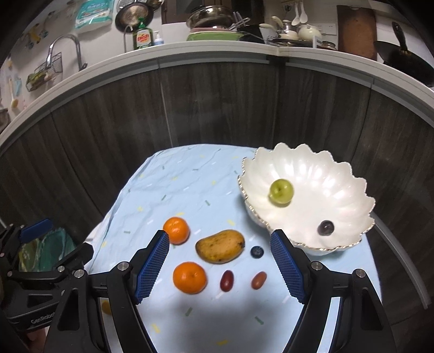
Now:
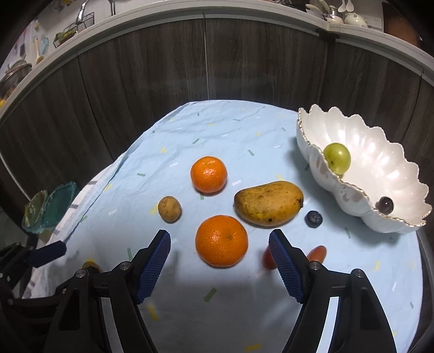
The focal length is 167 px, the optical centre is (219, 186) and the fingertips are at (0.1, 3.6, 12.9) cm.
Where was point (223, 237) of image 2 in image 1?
[188, 276]
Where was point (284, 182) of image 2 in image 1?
[228, 231]
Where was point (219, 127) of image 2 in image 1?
[181, 180]
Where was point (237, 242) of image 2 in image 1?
[198, 278]
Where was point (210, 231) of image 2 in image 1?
[180, 273]
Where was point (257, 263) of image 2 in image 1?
[216, 288]
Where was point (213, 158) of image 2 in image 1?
[176, 219]
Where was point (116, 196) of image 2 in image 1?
[112, 251]
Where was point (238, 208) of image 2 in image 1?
[198, 253]
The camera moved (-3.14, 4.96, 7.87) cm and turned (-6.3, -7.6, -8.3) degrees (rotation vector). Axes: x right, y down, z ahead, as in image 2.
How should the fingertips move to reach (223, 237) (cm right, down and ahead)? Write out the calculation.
In image 1: (188, 276)
Lens distortion: too large to triangulate
Depth by eye ≈ 13.0 cm
Right of the camera = (x - centre x) · depth / focal length = (223 - 219) · 13.0 / 167 = 0.3 cm
Down from the camera = (y - centre y) · depth / focal length = (237 - 186) · 13.0 / 167 = 4.0 cm
Offset = (right, down, depth) - fingertips = (0.3, 4.0, 13.0) - (0.1, 3.6, 12.9) = (0.2, 0.4, 0.1) cm
Between the fingers? yes
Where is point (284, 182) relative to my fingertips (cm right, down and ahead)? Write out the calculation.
In image 1: (228, 231)
Lens distortion: too large to triangulate
Depth by eye ≈ 17.2 cm
Right of the camera ≈ 7.0 cm
Down from the camera ≈ -0.4 cm
Offset = (right, down, depth) - fingertips = (7.0, -0.4, 17.2) - (0.1, 3.6, 12.9) = (6.9, -4.0, 4.3) cm
Between the fingers? no
